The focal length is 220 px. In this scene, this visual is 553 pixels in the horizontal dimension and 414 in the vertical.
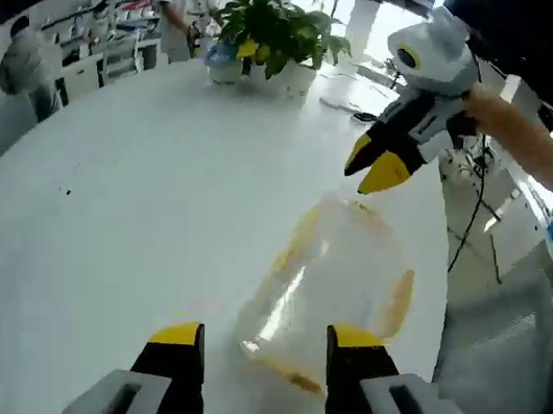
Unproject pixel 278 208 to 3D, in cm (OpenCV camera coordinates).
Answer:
(0.2, 0.1, 30.6)

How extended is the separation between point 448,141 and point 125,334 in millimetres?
349

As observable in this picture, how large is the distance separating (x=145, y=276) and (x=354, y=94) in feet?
3.355

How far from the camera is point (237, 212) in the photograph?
287 mm

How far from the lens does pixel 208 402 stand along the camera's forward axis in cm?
13.2

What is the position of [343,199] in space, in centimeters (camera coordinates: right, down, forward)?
(10.8, -1.3, 34.4)

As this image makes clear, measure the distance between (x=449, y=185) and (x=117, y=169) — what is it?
125.90 inches

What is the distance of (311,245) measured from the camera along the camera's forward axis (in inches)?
10.67

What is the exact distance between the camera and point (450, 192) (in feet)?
6.966

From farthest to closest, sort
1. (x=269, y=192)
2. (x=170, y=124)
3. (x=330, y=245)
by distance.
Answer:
1. (x=170, y=124)
2. (x=269, y=192)
3. (x=330, y=245)

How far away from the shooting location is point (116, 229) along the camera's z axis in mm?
233

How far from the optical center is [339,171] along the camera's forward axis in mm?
396

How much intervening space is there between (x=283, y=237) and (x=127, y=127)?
1.402 ft

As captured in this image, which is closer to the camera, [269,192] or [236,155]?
[269,192]

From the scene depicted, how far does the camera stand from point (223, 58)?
56.4cm

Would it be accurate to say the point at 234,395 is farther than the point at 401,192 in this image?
No

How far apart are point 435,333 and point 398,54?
0.330m

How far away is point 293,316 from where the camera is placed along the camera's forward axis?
0.676 feet

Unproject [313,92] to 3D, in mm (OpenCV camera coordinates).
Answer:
(139, -428, 736)

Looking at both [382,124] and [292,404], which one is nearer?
[292,404]

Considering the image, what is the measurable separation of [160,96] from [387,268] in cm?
69.5

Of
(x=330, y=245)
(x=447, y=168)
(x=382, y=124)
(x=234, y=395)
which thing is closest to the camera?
(x=234, y=395)

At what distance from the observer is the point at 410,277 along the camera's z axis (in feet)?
0.851
